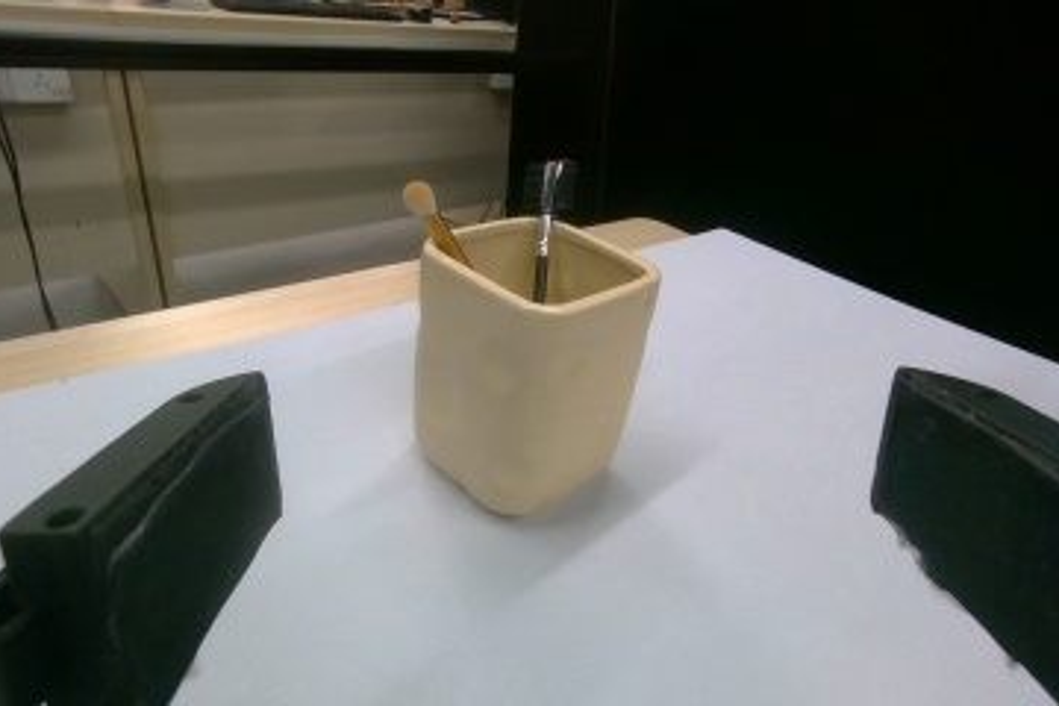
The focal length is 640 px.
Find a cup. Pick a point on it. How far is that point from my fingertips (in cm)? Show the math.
Where the fingertips would meet: pixel (567, 395), depth: about 11.4 cm
Cup: pixel (530, 380), depth: about 24.2 cm
Ahead = object depth - fingertip depth = 24.2 - 11.4 = 12.8 cm
Right of the fingertips: about -0.3 cm
Down from the fingertips: about 0.3 cm
Straight-line distance = sqrt(ahead^2 + right^2 + down^2) = sqrt(12.8^2 + (-0.3)^2 + 0.3^2) = 12.8 cm
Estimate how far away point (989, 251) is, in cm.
96.3
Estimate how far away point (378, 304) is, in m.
0.493
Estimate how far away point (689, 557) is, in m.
0.283
